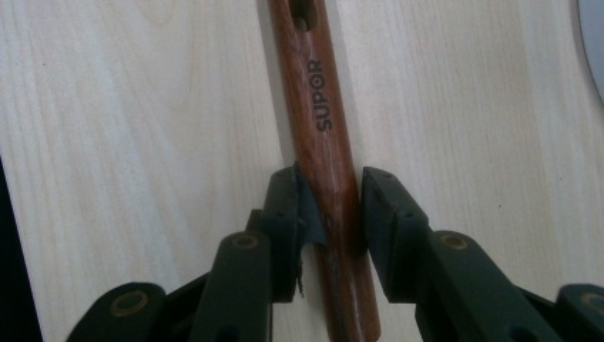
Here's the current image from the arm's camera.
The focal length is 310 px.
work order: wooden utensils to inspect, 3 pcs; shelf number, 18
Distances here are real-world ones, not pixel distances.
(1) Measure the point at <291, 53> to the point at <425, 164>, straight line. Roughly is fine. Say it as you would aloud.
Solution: six centimetres
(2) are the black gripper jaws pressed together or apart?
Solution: the jaws are apart, with the brown piece between them.
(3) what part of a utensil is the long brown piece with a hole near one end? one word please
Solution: handle
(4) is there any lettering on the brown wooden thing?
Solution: yes, there is
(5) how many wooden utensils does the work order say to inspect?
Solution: the work order says to inspect 3 pcs.
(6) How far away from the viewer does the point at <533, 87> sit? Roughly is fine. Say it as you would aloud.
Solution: eleven centimetres
